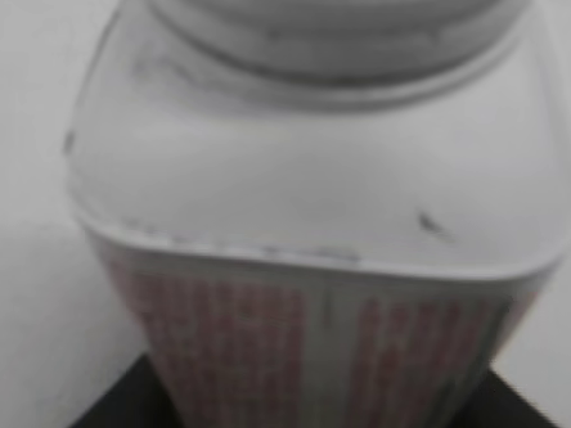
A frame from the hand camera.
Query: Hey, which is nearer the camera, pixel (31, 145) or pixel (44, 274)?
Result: pixel (44, 274)
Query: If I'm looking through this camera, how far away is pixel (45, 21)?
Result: 194 mm
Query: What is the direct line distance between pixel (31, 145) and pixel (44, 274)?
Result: 40 mm
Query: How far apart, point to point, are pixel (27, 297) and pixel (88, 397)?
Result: 28 mm
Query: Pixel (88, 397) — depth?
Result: 128 mm
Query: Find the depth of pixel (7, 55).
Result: 183 mm
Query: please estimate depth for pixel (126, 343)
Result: 135 mm
